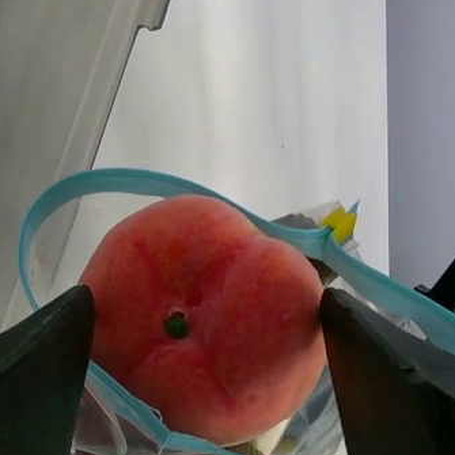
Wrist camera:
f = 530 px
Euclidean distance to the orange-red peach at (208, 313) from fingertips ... 10 mm
